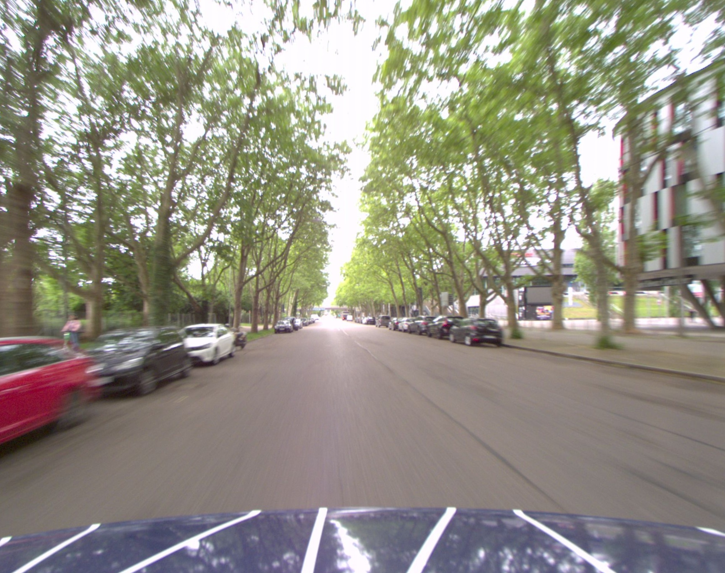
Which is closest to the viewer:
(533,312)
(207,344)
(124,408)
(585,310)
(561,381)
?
(124,408)

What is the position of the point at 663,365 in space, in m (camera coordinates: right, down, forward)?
(9.50, 2.60, 13.08)

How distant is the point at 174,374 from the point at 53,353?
3.86 metres

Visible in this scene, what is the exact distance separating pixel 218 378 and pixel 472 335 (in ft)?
44.8

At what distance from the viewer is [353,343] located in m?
23.8

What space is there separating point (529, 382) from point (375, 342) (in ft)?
49.4

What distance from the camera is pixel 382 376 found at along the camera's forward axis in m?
10.8

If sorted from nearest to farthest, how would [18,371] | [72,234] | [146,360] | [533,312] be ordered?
[18,371] → [146,360] → [72,234] → [533,312]

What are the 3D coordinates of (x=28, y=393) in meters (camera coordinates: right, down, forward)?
(-4.37, 1.39, 4.42)

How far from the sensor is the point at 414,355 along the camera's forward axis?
1663 cm

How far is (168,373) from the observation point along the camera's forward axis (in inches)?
344

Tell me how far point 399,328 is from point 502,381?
96.6 ft

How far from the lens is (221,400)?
7.45 metres

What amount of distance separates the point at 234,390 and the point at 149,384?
6.07 feet

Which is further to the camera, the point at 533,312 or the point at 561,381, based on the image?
the point at 533,312

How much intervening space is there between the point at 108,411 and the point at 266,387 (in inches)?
131

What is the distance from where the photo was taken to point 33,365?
478 cm

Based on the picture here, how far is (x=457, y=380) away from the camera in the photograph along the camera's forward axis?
1029cm

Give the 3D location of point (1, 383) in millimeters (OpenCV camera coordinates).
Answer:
(-4428, 1182, 4113)

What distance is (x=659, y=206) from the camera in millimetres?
32480

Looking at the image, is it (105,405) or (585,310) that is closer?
(105,405)

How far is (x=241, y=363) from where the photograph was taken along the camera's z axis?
13833mm

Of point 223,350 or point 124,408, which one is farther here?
point 223,350
